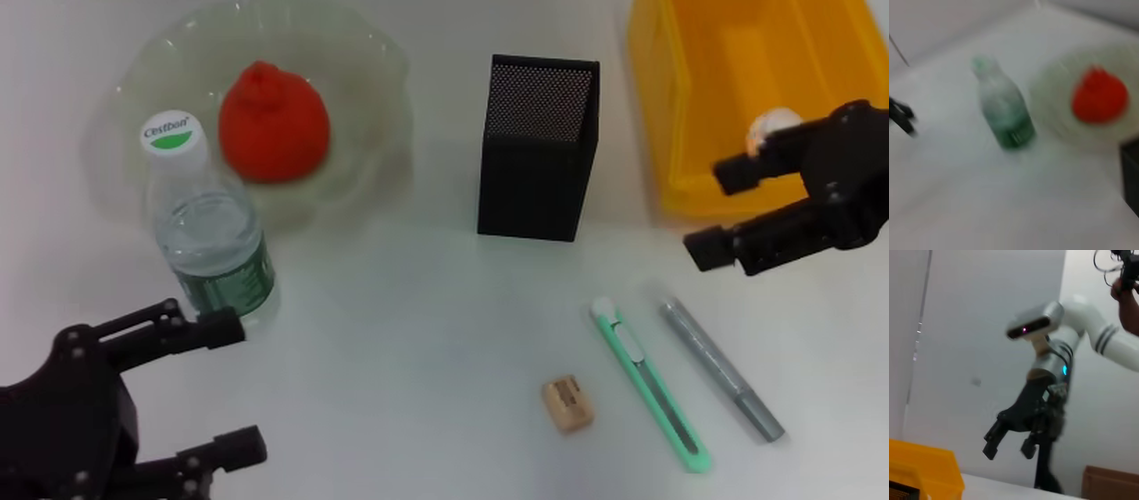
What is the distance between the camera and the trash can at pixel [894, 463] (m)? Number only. 0.475
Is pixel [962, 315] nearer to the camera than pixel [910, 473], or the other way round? pixel [910, 473]
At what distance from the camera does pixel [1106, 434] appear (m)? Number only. 2.630
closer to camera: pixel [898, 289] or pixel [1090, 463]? pixel [898, 289]
